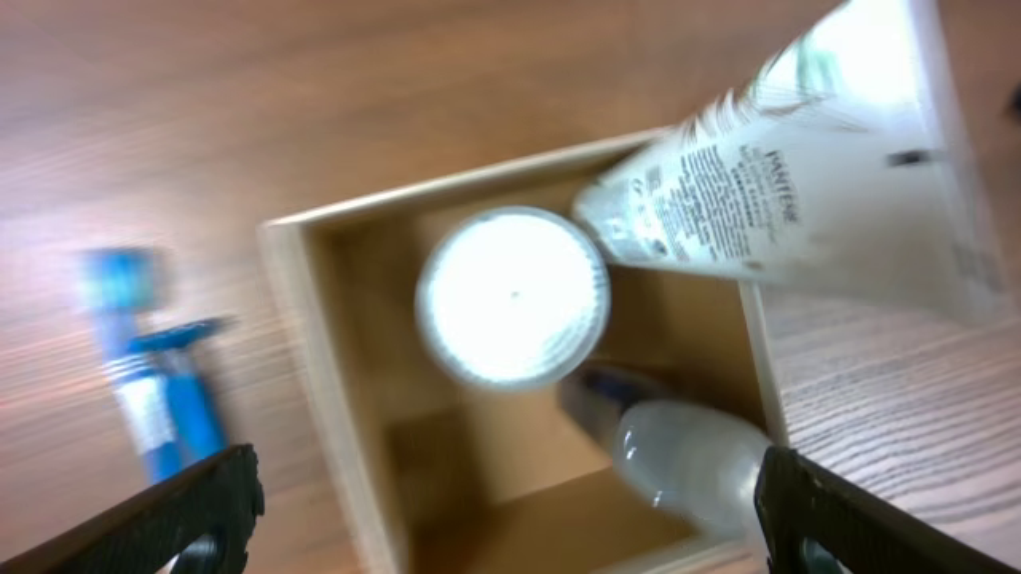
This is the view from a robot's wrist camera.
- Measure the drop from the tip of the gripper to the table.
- Roughly 210 millimeters.
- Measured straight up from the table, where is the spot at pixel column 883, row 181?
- Roughly 203 millimeters.
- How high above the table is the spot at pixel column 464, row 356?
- Roughly 85 millimeters.
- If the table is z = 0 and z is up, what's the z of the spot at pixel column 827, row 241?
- Roughly 186 millimeters.
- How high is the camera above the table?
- Roughly 302 millimeters.
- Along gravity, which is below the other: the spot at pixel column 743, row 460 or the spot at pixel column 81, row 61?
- The spot at pixel column 81, row 61.
